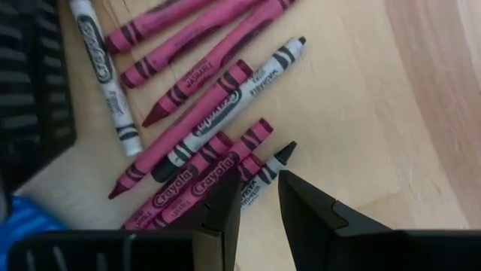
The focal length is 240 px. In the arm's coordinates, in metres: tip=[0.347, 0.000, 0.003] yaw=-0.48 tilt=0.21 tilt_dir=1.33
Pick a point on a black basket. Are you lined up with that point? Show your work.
Black basket: at (37, 124)
Spot straight below the gripper: (263, 175)
Error right in the image: about -0.081 m
Error up in the image: about 0.027 m
Image right, in the arm's axes = (cos(yaw), sin(yaw)) = (cos(-0.48), sin(-0.48)) = (0.887, -0.462)
Image up, in the arm's axes = (-sin(yaw), cos(yaw)) = (0.462, 0.887)
Move = error right * image right + error up * image up = -0.081 * (0.887, -0.462) + 0.027 * (0.462, 0.887) = (-0.059, 0.061) m
Target = tip + move = (0.347, 0.000) + (-0.059, 0.061) = (0.288, 0.061) m
Distance to move = sqrt((-0.059)^2 + 0.061^2) = 0.085 m
Lined up (within 0.02 m)? 0.085 >= 0.02, so no
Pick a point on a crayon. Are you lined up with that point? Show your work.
Crayon: at (119, 102)
Spot straight below the gripper: (263, 175)
Error right in the image: about -0.064 m
Error up in the image: about 0.034 m
Image right, in the arm's axes = (cos(yaw), sin(yaw)) = (cos(-0.48), sin(-0.48)) = (0.887, -0.462)
Image up, in the arm's axes = (-sin(yaw), cos(yaw)) = (0.462, 0.887)
Move = error right * image right + error up * image up = -0.064 * (0.887, -0.462) + 0.034 * (0.462, 0.887) = (-0.041, 0.060) m
Target = tip + move = (0.347, 0.000) + (-0.041, 0.060) = (0.306, 0.060) m
Distance to move = sqrt((-0.041)^2 + 0.060^2) = 0.073 m
Lined up (within 0.02 m)? 0.073 >= 0.02, so no
